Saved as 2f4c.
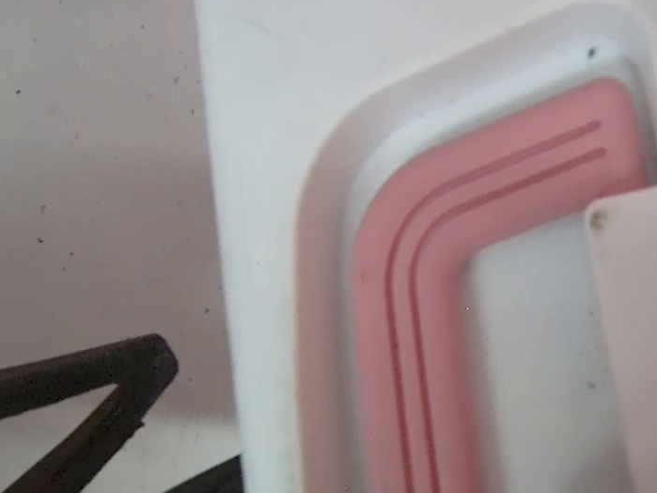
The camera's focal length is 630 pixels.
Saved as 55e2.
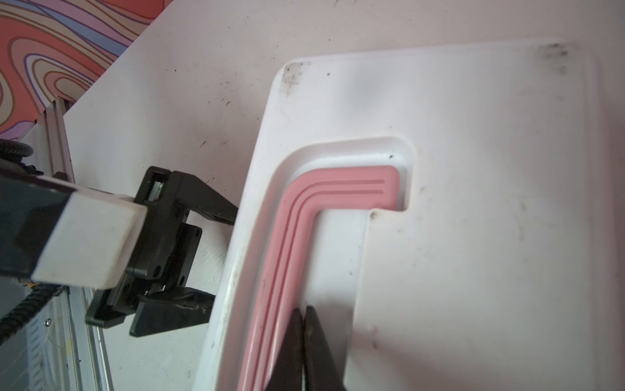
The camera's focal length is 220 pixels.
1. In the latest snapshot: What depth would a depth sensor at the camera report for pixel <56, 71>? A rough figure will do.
about 451 mm
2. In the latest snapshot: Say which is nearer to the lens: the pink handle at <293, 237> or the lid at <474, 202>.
the lid
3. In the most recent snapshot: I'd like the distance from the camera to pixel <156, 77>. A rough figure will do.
about 384 mm
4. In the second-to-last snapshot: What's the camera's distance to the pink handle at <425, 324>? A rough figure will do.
about 105 mm
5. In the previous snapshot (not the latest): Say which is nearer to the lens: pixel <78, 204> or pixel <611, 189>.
pixel <611, 189>
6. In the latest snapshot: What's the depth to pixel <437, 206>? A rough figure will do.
about 84 mm
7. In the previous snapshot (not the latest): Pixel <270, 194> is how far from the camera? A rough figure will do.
about 115 mm
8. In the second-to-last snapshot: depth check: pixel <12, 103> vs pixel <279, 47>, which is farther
pixel <12, 103>
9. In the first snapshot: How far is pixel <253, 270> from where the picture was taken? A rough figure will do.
about 114 mm
